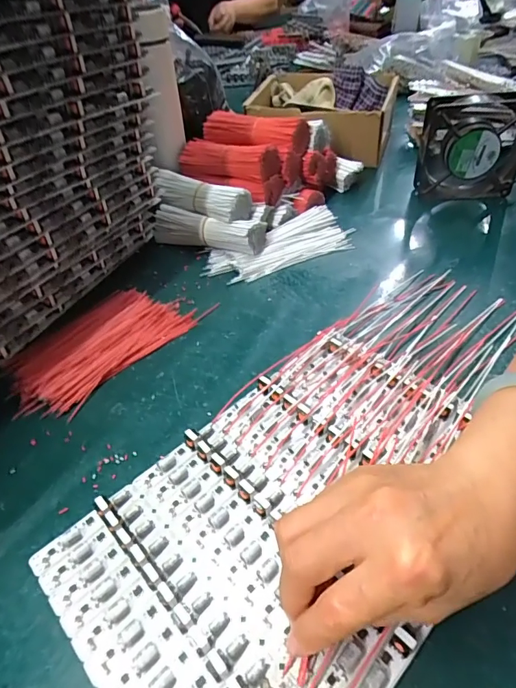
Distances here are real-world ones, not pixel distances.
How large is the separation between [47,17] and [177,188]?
0.242 m

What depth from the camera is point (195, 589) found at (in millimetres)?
253

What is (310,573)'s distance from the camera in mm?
199

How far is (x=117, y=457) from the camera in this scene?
0.324m

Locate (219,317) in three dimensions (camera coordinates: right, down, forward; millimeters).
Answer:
(-39, -27, 440)

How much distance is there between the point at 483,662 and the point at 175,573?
0.565ft

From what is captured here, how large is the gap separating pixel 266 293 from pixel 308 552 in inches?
12.27

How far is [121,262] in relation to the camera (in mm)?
506

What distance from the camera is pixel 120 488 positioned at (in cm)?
30.5

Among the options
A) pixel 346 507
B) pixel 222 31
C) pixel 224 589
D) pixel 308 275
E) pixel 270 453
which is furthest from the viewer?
pixel 222 31

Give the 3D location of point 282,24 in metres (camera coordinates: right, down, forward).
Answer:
(0.085, -1.113, 1.499)

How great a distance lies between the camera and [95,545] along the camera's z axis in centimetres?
27.5

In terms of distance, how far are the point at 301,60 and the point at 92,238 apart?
0.997m

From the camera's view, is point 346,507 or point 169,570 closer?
point 346,507

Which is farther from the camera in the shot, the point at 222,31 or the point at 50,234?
the point at 222,31

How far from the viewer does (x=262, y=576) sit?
252mm

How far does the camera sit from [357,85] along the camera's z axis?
700mm

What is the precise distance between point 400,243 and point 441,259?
53 mm

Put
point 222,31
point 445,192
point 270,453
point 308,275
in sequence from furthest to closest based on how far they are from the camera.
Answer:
point 222,31, point 445,192, point 308,275, point 270,453

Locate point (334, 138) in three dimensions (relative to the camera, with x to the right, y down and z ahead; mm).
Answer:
(113, -304, 637)

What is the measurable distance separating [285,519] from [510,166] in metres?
0.563

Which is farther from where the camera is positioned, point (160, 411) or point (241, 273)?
point (241, 273)

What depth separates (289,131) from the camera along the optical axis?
1.753 feet
